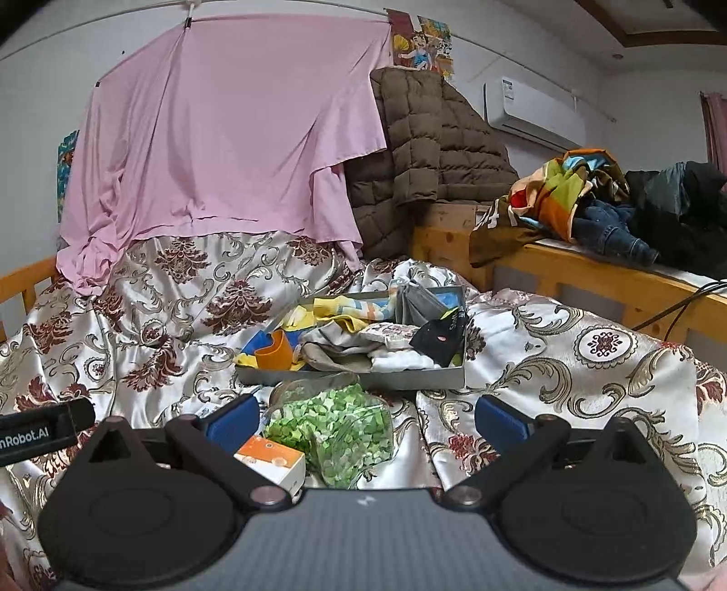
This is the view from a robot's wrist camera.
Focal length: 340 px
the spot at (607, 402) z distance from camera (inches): 12.6
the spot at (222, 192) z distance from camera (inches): 42.8
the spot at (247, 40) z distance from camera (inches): 38.7
